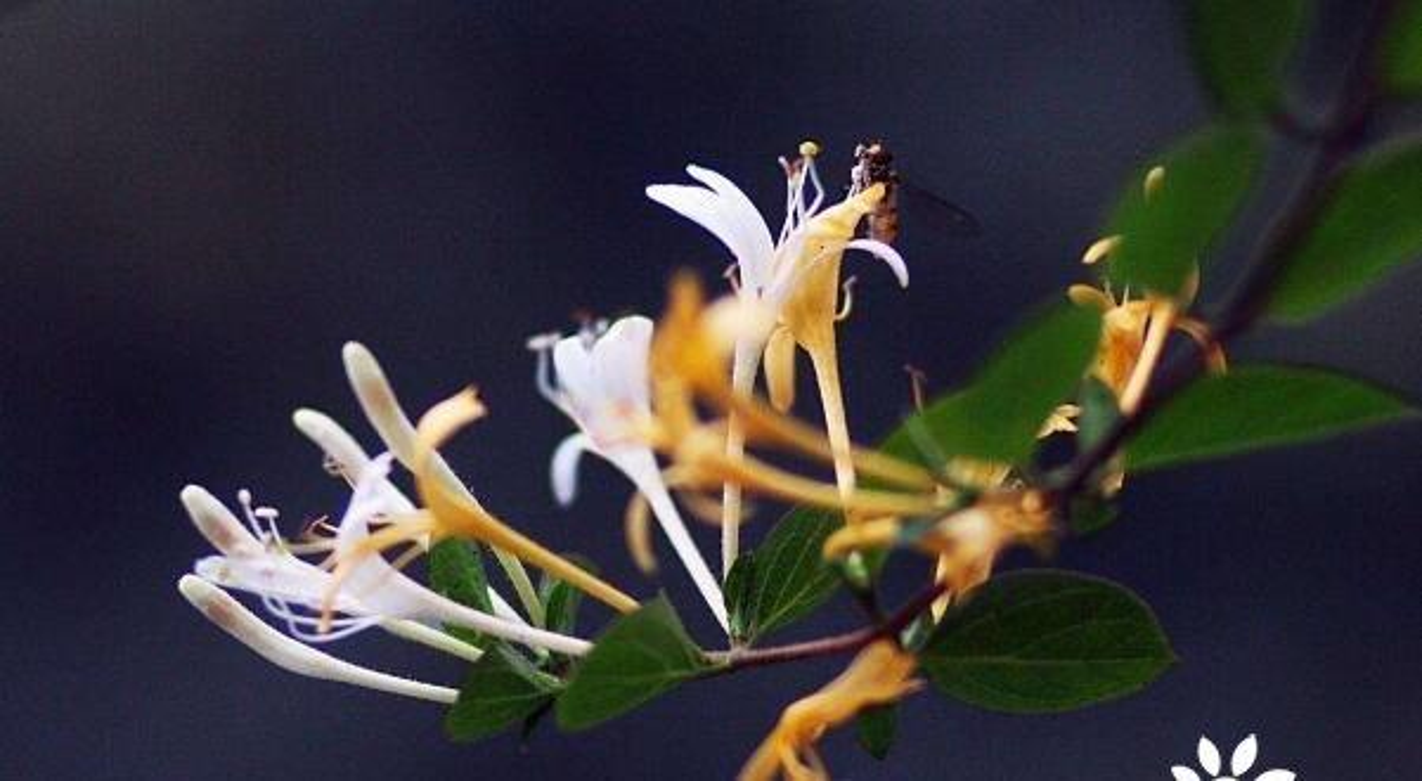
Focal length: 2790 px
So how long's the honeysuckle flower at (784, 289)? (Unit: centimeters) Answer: Approx. 4.2cm
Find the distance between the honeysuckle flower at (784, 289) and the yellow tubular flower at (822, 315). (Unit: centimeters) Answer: Approx. 1.3cm
